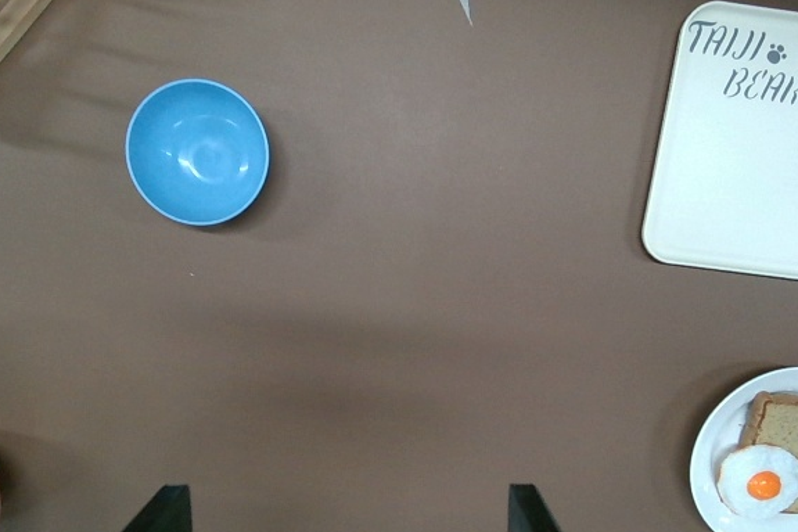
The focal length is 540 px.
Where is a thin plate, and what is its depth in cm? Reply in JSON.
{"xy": [736, 196], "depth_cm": 56.8}
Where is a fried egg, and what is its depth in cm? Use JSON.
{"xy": [761, 480], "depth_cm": 58.8}
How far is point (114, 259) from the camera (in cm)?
56.8
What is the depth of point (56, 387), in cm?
58.9
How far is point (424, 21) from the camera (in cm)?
53.7
